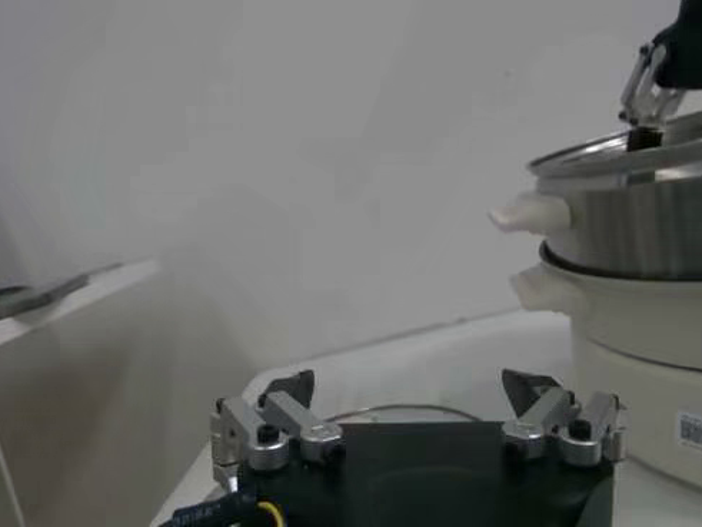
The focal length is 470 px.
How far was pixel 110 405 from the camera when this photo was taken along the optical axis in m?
0.796

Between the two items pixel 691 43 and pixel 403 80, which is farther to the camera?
pixel 403 80

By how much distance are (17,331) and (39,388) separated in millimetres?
499

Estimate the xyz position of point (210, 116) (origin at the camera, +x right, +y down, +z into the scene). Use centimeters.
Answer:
(-19.6, -20.6, 67.7)

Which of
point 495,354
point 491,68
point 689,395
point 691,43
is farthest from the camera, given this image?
point 491,68

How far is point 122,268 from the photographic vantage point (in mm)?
616

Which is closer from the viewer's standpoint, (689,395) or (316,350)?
(689,395)

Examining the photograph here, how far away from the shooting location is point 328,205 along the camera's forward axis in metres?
0.683

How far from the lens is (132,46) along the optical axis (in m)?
0.670

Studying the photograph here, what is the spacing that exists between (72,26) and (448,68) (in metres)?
0.521

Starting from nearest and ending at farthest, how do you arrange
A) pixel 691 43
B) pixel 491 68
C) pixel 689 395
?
1. pixel 689 395
2. pixel 691 43
3. pixel 491 68

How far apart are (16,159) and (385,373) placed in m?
0.623

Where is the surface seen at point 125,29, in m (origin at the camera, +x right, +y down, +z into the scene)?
(-0.309, -0.320, 0.666)

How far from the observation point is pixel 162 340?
0.760 m

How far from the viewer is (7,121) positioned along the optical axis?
71.3cm

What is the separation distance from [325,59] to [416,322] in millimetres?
394

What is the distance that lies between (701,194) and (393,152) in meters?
0.464

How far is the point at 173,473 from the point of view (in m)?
0.811

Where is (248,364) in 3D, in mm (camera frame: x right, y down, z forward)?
(-161, 159, 751)

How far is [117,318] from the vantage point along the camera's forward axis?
29.93 inches

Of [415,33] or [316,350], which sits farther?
[316,350]

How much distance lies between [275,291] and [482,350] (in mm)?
320

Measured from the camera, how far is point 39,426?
2.686ft
